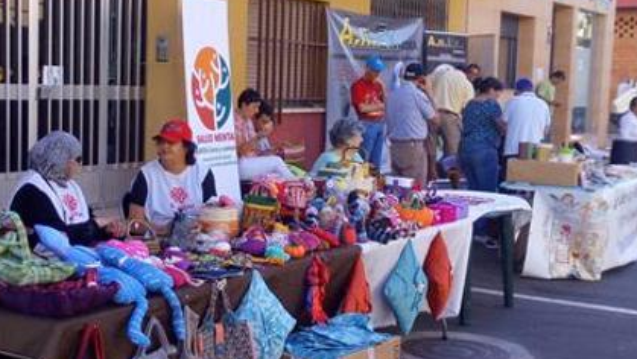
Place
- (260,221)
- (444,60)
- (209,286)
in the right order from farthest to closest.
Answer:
(444,60) > (260,221) > (209,286)

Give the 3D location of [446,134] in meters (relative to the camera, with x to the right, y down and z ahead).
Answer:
(1.61, -0.57, 12.59)

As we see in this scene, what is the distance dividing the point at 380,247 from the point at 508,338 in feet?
5.21

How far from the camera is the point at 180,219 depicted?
521 cm

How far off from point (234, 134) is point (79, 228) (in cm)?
469

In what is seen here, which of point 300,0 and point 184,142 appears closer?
point 184,142

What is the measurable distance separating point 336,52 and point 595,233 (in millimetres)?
4790

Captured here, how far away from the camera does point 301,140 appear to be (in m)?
12.7

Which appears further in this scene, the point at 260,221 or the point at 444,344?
the point at 444,344

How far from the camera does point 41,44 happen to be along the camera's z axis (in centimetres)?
877

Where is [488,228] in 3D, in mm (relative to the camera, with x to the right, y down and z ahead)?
(1783, 519, 10485)

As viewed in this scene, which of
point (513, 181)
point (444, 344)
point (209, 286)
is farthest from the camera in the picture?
point (513, 181)

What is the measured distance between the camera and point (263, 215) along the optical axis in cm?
534

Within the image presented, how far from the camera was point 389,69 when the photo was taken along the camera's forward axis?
44.1 ft

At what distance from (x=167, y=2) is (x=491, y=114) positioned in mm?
3448

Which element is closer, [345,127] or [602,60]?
[345,127]

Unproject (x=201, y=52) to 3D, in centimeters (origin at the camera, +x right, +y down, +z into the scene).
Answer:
(-110, -119, 921)

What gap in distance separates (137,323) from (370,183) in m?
3.21

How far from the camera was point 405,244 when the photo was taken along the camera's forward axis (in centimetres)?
603

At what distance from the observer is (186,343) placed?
13.0 ft

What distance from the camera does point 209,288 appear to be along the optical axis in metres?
4.22

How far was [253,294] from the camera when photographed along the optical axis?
4.42 m

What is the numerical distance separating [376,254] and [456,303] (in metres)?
1.26
